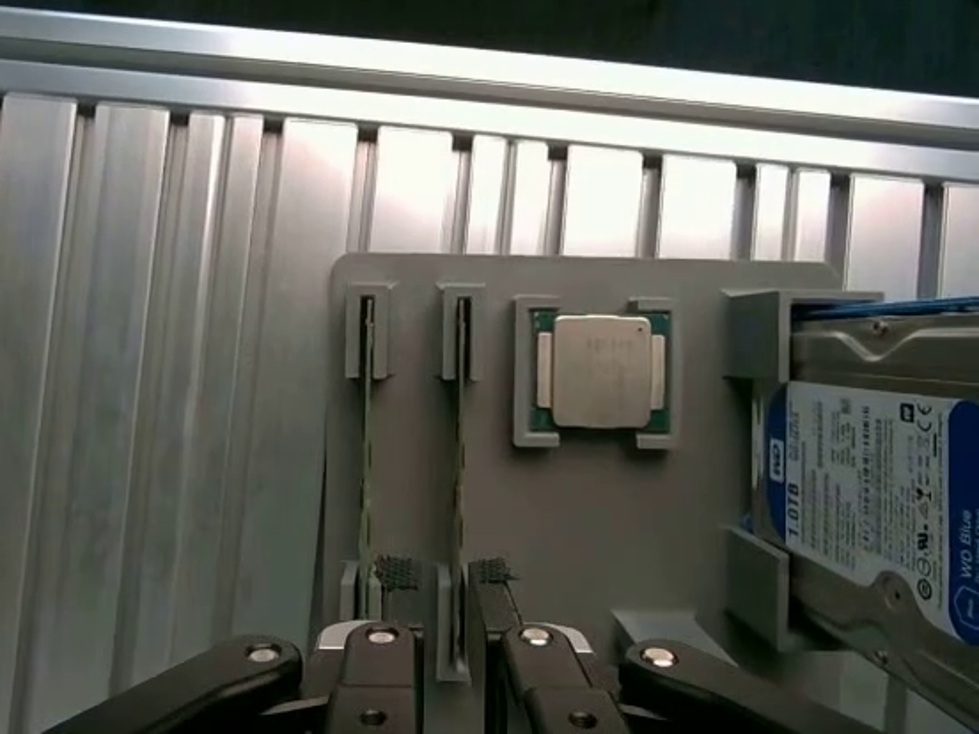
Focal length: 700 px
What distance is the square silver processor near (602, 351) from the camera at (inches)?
I'd estimate 10.5 inches.
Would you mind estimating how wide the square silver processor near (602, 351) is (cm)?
3.8 centimetres
